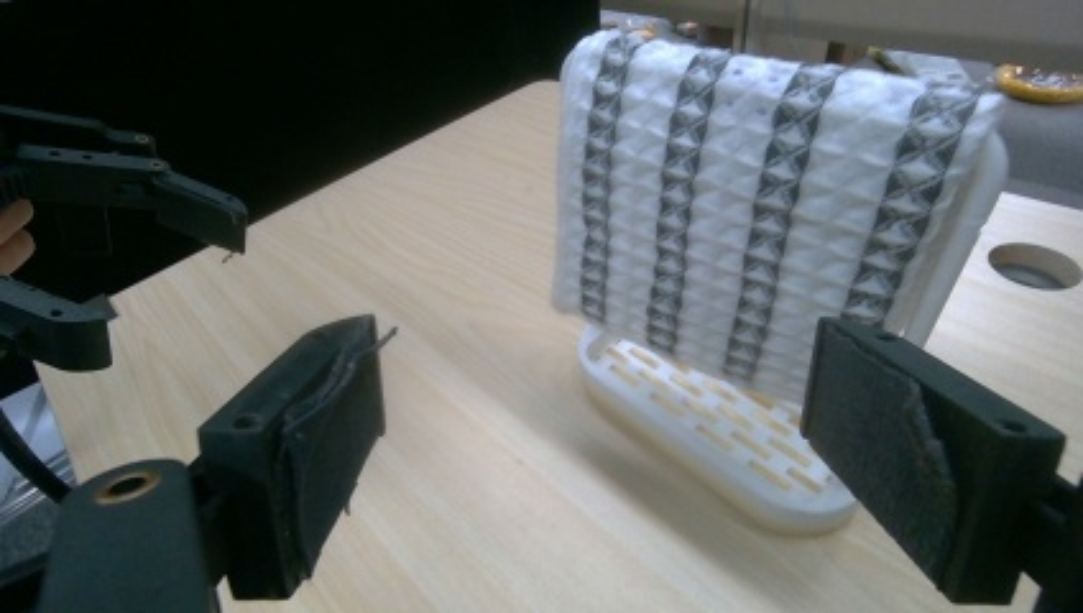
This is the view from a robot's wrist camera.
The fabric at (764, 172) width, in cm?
roughly 13 cm
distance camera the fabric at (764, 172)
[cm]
roughly 18 cm
